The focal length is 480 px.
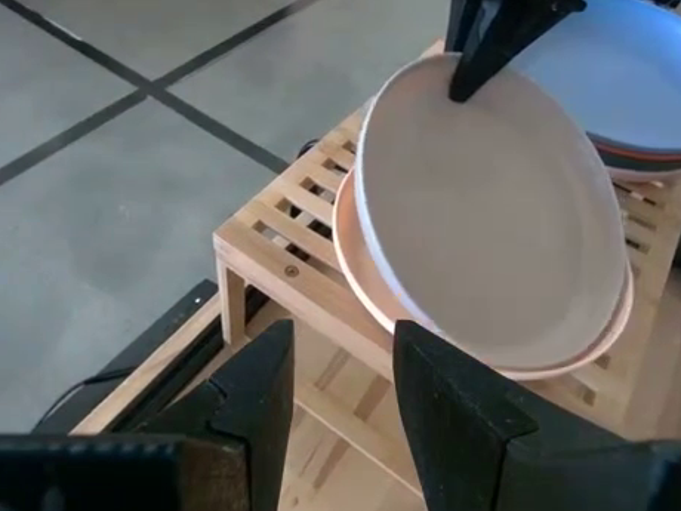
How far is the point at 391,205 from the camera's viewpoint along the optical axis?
0.852 feet

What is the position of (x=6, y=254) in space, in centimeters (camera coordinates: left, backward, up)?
(101.7, -138.1, 0.5)

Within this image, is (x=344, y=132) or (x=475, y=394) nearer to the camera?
(x=475, y=394)

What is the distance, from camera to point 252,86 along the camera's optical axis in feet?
6.77

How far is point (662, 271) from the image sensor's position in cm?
33.9

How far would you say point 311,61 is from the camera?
2247 mm

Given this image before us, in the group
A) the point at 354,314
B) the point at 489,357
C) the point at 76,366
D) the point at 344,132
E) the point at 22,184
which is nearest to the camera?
the point at 489,357

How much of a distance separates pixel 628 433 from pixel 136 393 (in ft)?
1.43

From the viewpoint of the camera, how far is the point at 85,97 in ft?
6.12

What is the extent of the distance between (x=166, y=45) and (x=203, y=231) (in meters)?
1.15

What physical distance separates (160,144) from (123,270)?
1.910 ft

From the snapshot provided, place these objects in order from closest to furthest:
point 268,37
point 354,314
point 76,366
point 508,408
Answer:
point 508,408 < point 354,314 < point 76,366 < point 268,37

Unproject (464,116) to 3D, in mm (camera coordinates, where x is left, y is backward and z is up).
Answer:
(-77, -305, 87)

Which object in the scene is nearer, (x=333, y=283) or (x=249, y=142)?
(x=333, y=283)

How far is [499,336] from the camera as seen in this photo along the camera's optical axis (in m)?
0.26

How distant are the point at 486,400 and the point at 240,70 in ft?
7.44

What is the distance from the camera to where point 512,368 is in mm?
246

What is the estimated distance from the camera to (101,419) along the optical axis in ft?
1.20

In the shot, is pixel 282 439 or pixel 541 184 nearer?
pixel 282 439

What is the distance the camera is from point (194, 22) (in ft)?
7.57

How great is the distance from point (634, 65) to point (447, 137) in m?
0.24

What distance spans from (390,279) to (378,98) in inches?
3.98

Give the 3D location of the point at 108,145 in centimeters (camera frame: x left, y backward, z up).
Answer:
(85.9, -171.7, 40.6)
